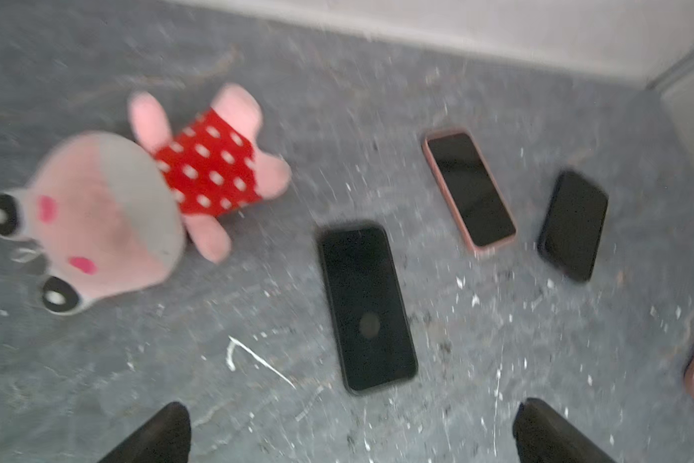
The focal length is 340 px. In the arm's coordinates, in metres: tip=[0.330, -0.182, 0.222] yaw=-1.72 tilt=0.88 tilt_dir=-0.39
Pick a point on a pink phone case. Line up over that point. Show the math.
Pink phone case: pixel (468, 191)
Spot straight below the gripper: (286, 392)
Offset right in the image ≈ 0.200 m
Offset up in the image ≈ 0.203 m
Image right, in the arm's axes = (cos(yaw), sin(yaw)) = (cos(-1.72), sin(-1.72)) = (-0.149, -0.989)
Image up, in the arm's axes = (-sin(yaw), cos(yaw)) = (0.989, -0.149)
Move = offset right × image right + offset up × image up = 0.200 × (-0.149, -0.989) + 0.203 × (0.989, -0.149) = (0.171, -0.228) m
New position = tip + move = (0.330, -0.182) + (0.171, -0.228) = (0.501, -0.410) m
Distance to move = √(0.171² + (-0.228)²) = 0.285 m
Already lined up (within 0.02 m)? 0.285 ≥ 0.02, so no
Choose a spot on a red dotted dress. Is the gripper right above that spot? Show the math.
Red dotted dress: pixel (209, 169)
Spot straight below the gripper: (286, 392)
Offset right in the image ≈ -0.076 m
Offset up in the image ≈ 0.158 m
Image right, in the arm's axes = (cos(yaw), sin(yaw)) = (cos(-1.72), sin(-1.72)) = (-0.149, -0.989)
Image up, in the arm's axes = (-sin(yaw), cos(yaw)) = (0.989, -0.149)
Move = offset right × image right + offset up × image up = -0.076 × (-0.149, -0.989) + 0.158 × (0.989, -0.149) = (0.168, 0.052) m
New position = tip + move = (0.330, -0.182) + (0.168, 0.052) = (0.498, -0.130) m
Distance to move = √(0.168² + 0.052²) = 0.176 m
Lined up (within 0.02 m)? 0.176 ≥ 0.02, so no
